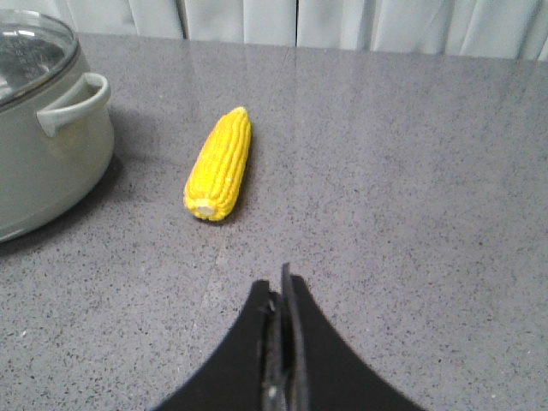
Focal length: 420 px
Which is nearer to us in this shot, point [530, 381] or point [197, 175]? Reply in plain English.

It looks like point [530, 381] is nearer.

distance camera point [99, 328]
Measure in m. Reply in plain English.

About 0.333m.

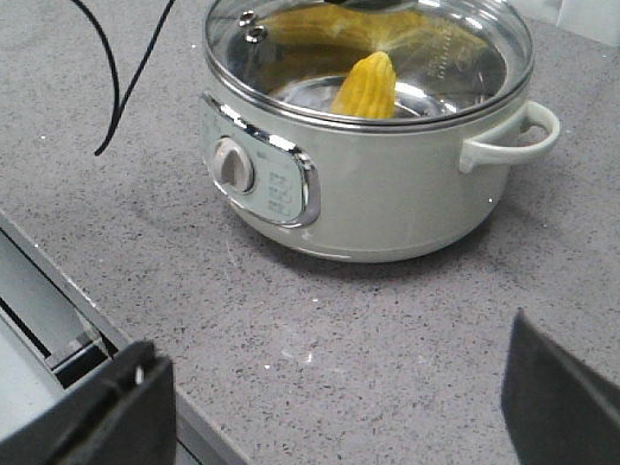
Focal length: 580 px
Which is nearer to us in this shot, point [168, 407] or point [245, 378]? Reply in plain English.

It looks like point [168, 407] is nearer.

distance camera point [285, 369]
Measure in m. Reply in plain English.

About 0.387m.

